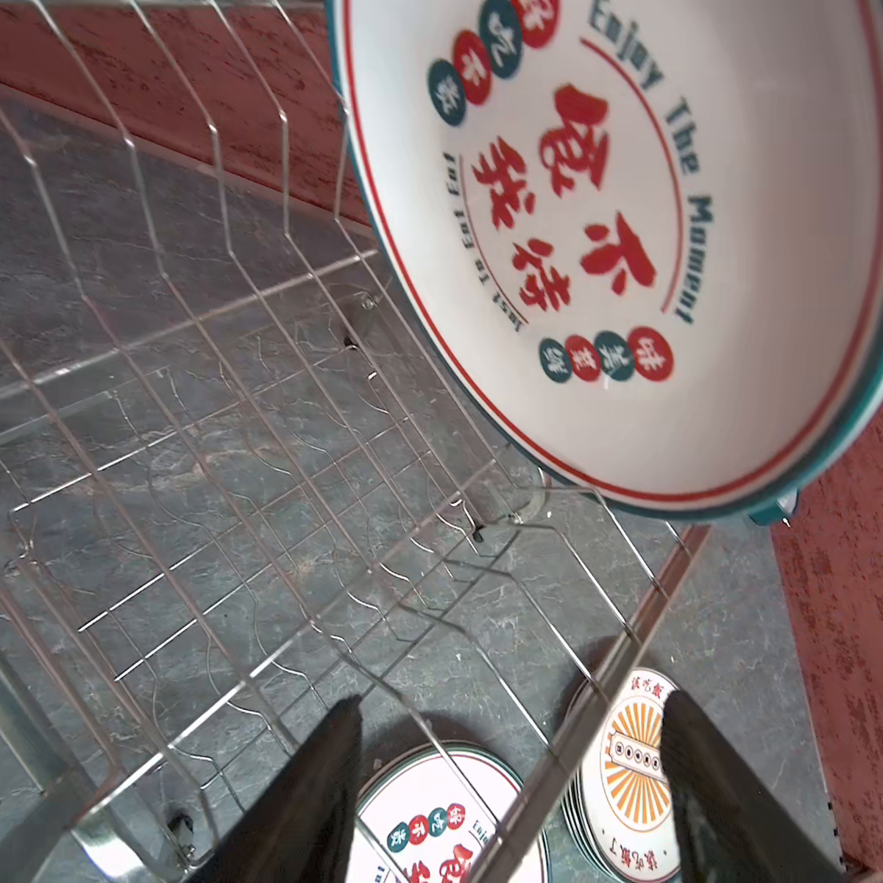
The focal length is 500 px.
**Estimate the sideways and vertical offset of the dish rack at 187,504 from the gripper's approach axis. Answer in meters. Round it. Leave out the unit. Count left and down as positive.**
(0.25, 0.13)

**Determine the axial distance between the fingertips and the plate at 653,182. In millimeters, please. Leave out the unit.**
88

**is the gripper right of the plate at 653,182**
no

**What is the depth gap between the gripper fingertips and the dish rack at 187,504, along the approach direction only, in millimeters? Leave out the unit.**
272

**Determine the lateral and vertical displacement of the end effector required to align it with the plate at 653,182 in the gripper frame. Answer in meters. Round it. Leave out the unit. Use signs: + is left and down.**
(-0.04, -0.09)

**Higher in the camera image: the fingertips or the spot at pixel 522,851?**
the fingertips

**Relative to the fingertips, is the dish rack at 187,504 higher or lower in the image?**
higher

